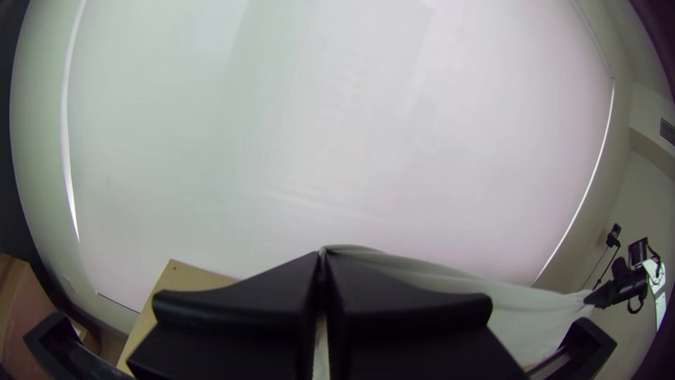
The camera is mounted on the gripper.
Question: Check whether pixel 330,41 lies at a greater depth than pixel 133,293.
1) No
2) Yes
Answer: 1

Question: Please estimate how far pixel 133,293 lies from pixel 150,244.
1) 284 mm
2) 542 mm
Answer: 1

Question: Say the depth of pixel 300,66.
1) 210 mm
2) 370 mm
3) 653 mm
Answer: 2

Question: From the camera, how far is pixel 360,277?
1) 65 mm
2) 110 mm
3) 23 mm
4) 39 mm
Answer: 1

Question: How far into the scene is pixel 150,244, counting from the camera?
1) 322 mm
2) 498 mm
3) 208 mm
4) 769 mm
Answer: 2

Question: How far is pixel 226,122 from where the picture was taken?
1) 399 mm
2) 602 mm
Answer: 1

Question: Compute the depth of pixel 346,266 in camera coordinates.
1) 590 mm
2) 299 mm
3) 151 mm
4) 76 mm
Answer: 4

